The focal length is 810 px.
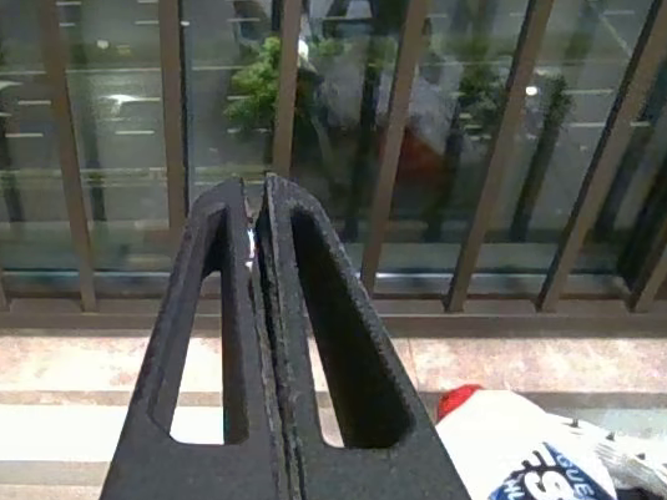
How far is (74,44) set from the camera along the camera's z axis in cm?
91.2

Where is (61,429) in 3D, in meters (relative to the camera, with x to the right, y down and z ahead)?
(-0.427, 0.282, 1.228)

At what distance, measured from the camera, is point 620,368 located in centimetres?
130.4

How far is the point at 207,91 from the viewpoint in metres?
0.985

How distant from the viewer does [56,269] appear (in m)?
1.184

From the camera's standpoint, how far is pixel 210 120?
1019 millimetres

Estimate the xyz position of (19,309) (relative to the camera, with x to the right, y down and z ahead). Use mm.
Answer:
(-479, 90, 1179)

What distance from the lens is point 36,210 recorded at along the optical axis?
3.564 feet

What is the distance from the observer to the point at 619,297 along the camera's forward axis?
4.418 feet

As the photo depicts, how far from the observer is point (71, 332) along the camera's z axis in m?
1.169

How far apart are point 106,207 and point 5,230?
0.159 m

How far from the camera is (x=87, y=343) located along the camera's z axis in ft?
3.821

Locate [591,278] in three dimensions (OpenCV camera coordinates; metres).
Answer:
(0.384, 0.041, 1.333)
